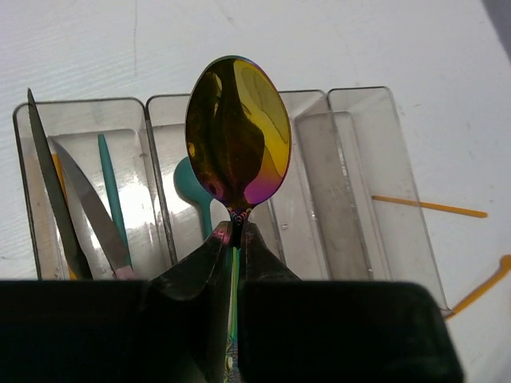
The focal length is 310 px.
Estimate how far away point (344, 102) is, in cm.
32.6
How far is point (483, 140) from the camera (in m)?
0.445
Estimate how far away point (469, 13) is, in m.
0.480
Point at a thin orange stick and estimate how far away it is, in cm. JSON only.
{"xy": [458, 211], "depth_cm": 39.9}
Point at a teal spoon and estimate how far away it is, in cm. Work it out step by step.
Pixel: (187, 183)
Endpoints: (178, 164), (211, 224)
Apparent size = √((211 - 178)² + (224 - 164)²) = 68 px
Real size ≈ 6.0 cm
Depth = focal length · real size / apparent size = 310 · 6.0 / 68 = 27.4 cm
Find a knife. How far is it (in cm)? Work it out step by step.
Pixel: (114, 247)
Endpoints: (84, 212), (102, 203)
Apparent size = √((102 - 84)² + (212 - 203)²) = 20 px
Real size ≈ 1.5 cm
Depth = focal length · real size / apparent size = 310 · 1.5 / 20 = 23.2 cm
